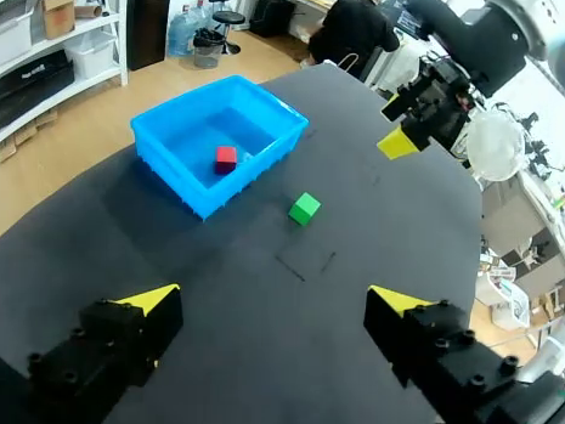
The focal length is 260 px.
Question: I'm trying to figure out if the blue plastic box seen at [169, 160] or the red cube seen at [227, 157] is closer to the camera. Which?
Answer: The blue plastic box

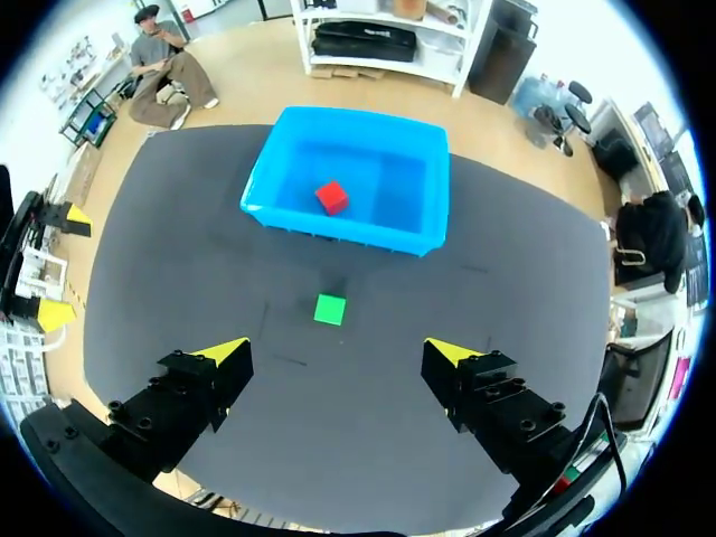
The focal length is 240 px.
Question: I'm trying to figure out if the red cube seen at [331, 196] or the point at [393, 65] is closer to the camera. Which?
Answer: The red cube seen at [331, 196]

